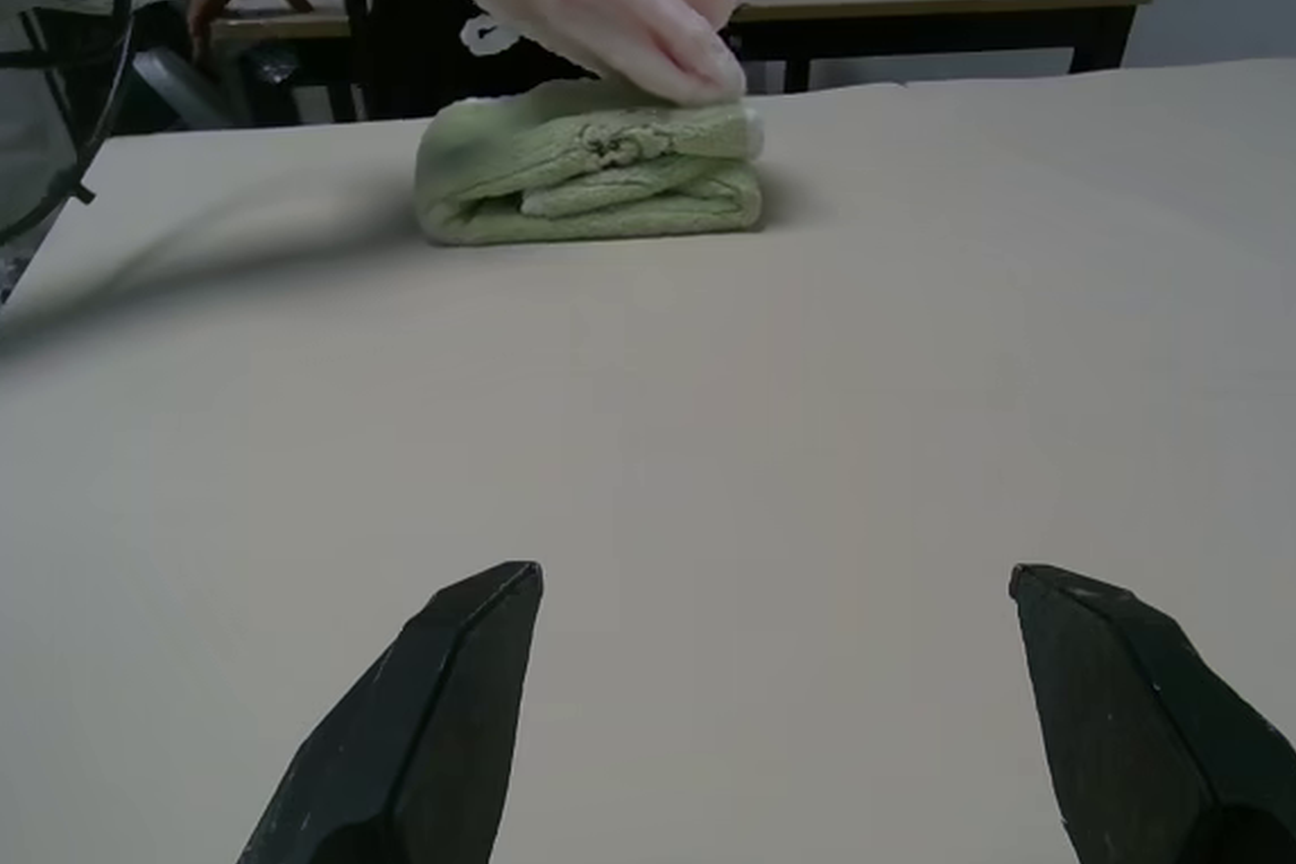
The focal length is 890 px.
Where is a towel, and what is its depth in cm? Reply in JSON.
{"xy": [568, 159], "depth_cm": 44.3}
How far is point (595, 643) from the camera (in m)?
0.225
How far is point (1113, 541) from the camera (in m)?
0.267
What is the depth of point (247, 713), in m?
0.203
